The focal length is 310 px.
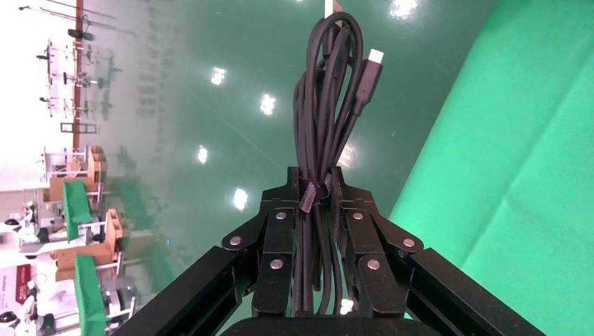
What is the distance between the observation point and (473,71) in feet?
1.19

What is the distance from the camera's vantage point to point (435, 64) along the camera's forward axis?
0.39 m

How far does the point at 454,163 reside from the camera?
0.38m

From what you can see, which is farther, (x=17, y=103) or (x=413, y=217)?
(x=17, y=103)

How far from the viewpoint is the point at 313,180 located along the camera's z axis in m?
0.15

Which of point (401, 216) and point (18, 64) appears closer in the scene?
point (401, 216)

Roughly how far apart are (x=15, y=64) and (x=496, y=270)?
4631mm

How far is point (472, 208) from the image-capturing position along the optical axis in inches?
14.67

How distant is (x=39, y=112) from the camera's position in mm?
3532

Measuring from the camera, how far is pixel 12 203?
366.4 cm

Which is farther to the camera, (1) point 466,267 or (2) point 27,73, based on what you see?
(2) point 27,73

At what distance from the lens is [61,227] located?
139.05 inches

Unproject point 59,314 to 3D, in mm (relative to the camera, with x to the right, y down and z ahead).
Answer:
(-2401, 1442, 3040)

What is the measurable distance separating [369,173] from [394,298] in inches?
15.92

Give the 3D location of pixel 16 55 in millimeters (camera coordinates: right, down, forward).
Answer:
(-3060, -1264, 3295)

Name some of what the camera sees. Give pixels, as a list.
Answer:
- data cable (323,132)

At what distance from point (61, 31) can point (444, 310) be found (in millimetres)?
4586

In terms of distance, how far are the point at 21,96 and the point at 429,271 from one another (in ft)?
15.30
